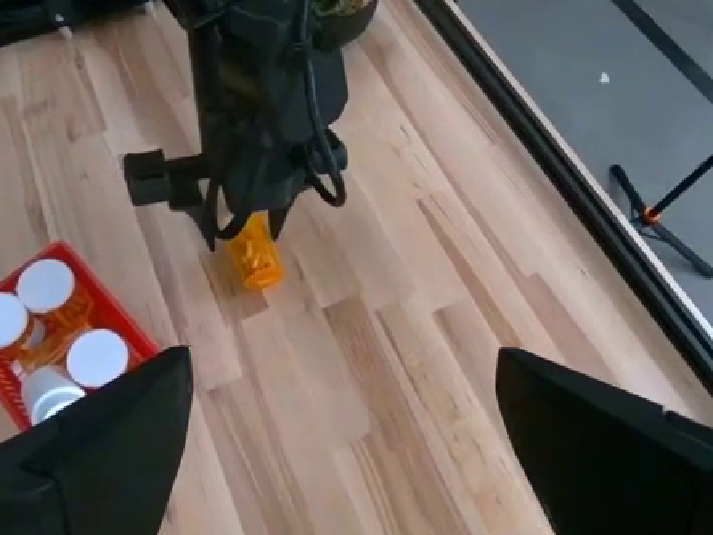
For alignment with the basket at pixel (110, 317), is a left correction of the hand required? Yes.
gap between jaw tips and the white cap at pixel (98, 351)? About 33.2 cm.
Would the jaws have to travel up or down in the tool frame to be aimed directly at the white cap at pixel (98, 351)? Down.
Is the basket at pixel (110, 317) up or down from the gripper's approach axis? Down.
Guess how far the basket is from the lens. About 42.2 cm.
